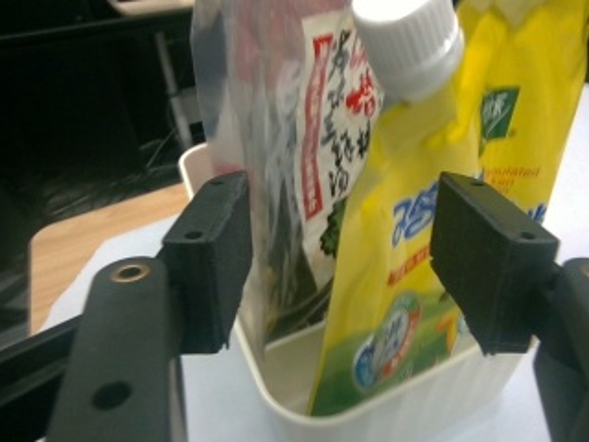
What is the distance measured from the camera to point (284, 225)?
18.2cm

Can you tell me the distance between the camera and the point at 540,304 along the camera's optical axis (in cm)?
7.5

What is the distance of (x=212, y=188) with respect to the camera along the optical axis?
0.347 ft

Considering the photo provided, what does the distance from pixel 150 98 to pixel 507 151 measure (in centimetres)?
174.2

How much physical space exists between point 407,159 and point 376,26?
36mm

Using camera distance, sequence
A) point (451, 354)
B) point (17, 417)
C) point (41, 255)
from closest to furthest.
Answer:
point (17, 417), point (451, 354), point (41, 255)

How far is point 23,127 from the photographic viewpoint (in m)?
1.546

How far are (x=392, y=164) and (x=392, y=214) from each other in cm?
1.4

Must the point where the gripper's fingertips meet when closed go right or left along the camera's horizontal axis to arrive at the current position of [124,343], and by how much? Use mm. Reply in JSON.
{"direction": "left", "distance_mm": 36}

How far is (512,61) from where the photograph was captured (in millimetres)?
131

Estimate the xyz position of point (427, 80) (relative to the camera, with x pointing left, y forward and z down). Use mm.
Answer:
(-33, 96, -35)

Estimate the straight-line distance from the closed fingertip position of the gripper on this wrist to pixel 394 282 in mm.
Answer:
45

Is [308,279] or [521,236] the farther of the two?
[308,279]

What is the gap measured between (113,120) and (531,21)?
1620 millimetres

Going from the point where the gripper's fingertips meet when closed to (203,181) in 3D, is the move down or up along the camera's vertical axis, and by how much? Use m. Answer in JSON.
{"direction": "up", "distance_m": 0.026}

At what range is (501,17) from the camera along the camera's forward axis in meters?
0.122

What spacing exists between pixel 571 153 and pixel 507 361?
0.348m

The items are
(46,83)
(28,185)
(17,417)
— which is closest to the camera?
(17,417)

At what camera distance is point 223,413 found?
23.4cm

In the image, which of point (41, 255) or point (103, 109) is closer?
point (41, 255)

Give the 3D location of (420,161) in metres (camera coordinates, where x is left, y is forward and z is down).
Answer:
(-0.034, 0.106, -0.016)

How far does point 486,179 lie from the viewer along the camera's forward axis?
0.490 ft

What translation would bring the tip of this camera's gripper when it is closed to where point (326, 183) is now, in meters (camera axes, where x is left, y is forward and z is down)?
(-0.004, 0.080, -0.013)

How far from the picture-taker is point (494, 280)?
7.9 centimetres

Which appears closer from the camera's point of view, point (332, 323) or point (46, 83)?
point (332, 323)

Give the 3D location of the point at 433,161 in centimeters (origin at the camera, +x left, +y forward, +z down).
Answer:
(-3.9, 10.9, -1.7)
